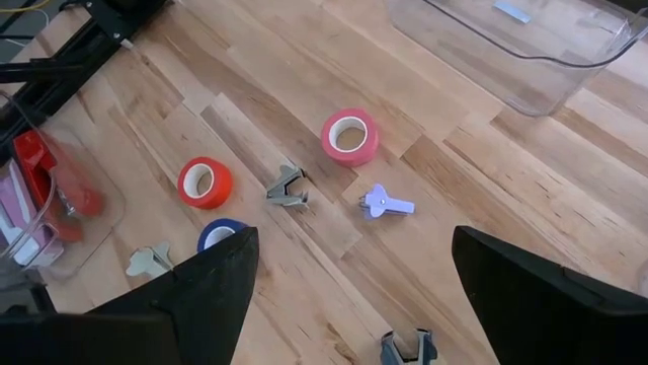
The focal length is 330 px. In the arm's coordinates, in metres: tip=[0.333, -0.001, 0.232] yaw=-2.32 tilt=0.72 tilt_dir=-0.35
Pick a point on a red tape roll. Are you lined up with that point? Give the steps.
Red tape roll: at (200, 166)
Where the gripper would land if it went straight down: (419, 267)
Gap right in the picture ≈ -0.250 m
Gap up in the picture ≈ 0.124 m
Picture right, in the arm's axes = (cos(yaw), sin(yaw)) = (cos(-2.32), sin(-2.32)) = (-0.681, -0.732)
Picture up, in the arm's axes = (-sin(yaw), cos(yaw)) = (0.732, -0.681)
Move = gap right * picture right + gap up * picture up = -0.250 * (-0.681, -0.732) + 0.124 * (0.732, -0.681) = (0.261, 0.099) m
Target = tip + move = (0.333, -0.001) + (0.261, 0.099) = (0.594, 0.098) m
Length of the move = sqrt(0.261^2 + 0.099^2) = 0.279 m
Lined up (within 0.02 m)? 0.279 >= 0.02, so no
